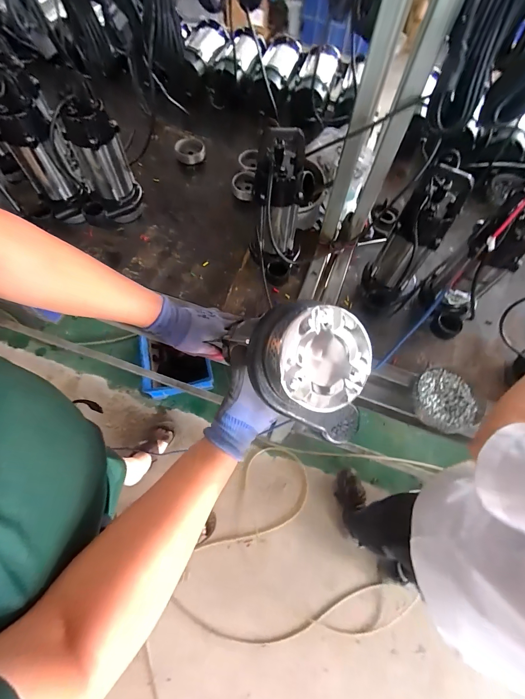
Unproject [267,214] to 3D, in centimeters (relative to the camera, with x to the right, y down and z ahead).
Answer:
(1.0, -27.1, 64.0)

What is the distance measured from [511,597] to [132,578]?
438mm

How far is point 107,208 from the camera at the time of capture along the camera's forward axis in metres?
0.798

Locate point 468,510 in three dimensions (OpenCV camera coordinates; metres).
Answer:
(0.329, 0.258, 0.510)

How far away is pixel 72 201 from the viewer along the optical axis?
79.0 cm

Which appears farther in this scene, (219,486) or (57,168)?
(57,168)

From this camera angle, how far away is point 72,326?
1.709 m

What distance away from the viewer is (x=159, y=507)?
0.341 metres

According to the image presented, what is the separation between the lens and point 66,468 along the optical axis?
13.56 inches

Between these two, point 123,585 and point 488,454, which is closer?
point 123,585

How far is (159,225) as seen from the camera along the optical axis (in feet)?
2.821

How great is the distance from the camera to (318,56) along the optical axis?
1.014m

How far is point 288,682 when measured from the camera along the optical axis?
3.494ft

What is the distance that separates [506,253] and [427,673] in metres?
1.377

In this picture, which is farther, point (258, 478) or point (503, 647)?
point (258, 478)

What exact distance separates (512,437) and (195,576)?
1.227 m

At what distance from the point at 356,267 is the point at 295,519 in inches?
39.64

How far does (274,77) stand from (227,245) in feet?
1.928

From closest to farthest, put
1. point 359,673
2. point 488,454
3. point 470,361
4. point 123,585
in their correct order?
point 123,585 → point 488,454 → point 470,361 → point 359,673

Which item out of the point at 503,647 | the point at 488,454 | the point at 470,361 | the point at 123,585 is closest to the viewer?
the point at 123,585

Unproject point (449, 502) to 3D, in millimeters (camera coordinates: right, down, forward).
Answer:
(324, 267, 555)

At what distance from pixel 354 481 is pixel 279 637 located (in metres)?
0.584

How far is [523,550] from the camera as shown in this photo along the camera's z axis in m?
0.400
